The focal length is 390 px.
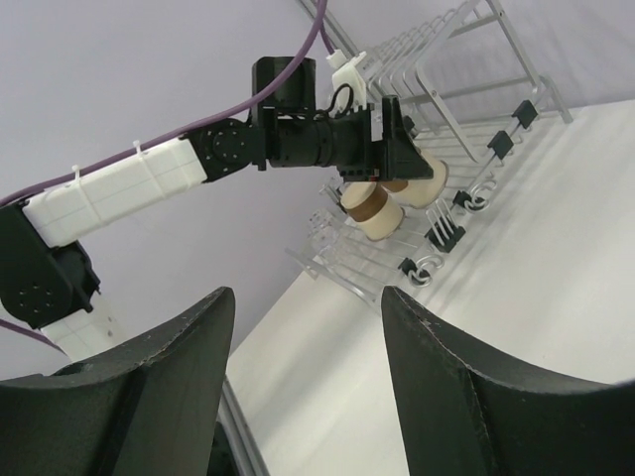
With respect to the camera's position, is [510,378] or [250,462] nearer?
[510,378]

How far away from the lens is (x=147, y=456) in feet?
0.234

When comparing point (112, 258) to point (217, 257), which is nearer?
point (112, 258)

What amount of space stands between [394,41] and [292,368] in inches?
22.65

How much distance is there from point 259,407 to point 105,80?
635mm

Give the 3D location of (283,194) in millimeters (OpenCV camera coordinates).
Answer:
(-76, -103, 865)

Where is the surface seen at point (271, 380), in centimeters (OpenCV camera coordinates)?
(-7.9, 23.8, 66.2)

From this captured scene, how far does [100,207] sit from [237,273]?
0.472m

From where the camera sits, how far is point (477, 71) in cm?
66.3

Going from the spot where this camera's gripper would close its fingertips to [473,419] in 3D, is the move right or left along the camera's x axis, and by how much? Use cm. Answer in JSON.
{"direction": "right", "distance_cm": 3.1}

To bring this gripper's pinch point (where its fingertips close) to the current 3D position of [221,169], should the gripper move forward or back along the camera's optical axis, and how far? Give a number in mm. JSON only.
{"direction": "forward", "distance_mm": 267}

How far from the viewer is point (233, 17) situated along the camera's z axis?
0.766 m

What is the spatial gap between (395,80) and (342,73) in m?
0.089

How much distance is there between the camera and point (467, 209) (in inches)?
19.98

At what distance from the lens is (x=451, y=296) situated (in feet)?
1.685

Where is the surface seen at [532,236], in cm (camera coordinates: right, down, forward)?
(27.2, -0.6, 48.9)

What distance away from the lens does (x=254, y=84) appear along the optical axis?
0.428 meters

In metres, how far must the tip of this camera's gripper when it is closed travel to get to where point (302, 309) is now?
0.611

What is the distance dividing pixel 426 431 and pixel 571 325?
36.7cm

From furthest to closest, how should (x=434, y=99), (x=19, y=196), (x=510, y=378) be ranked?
1. (x=434, y=99)
2. (x=19, y=196)
3. (x=510, y=378)

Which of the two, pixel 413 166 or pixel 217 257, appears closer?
pixel 413 166

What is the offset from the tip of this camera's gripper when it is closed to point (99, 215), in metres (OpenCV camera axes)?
(-0.219, -0.046, 0.246)

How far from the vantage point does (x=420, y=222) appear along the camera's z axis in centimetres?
64.3

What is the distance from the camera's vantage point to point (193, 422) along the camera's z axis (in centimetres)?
9.8

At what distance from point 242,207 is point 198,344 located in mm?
749

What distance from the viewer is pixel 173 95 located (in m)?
0.745

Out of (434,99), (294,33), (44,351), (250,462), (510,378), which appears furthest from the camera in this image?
(294,33)
